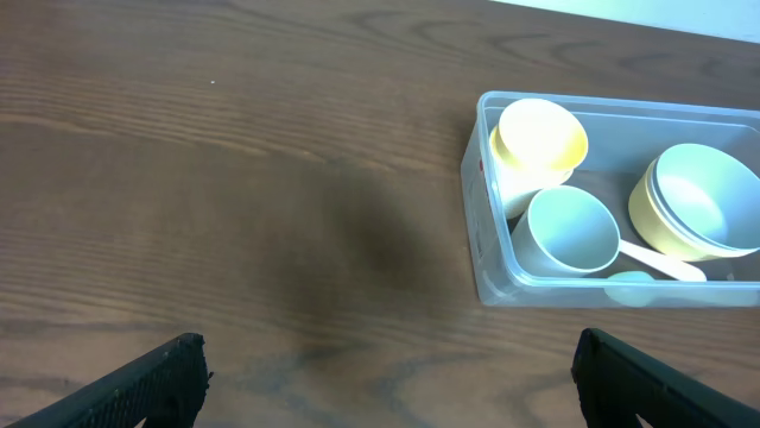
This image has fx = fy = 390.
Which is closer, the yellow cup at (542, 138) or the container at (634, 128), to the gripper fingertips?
The yellow cup
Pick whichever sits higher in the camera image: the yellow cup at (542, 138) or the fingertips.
The yellow cup at (542, 138)
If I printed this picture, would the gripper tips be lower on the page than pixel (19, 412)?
No
